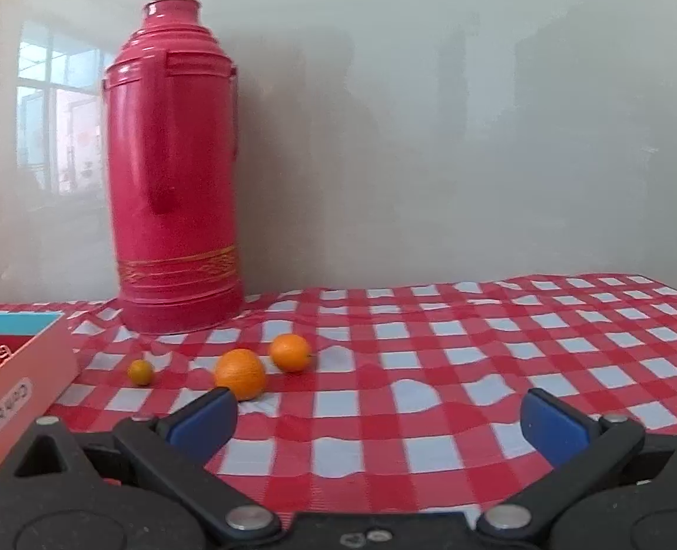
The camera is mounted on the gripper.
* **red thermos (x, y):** column 173, row 166
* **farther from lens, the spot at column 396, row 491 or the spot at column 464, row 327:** the spot at column 464, row 327
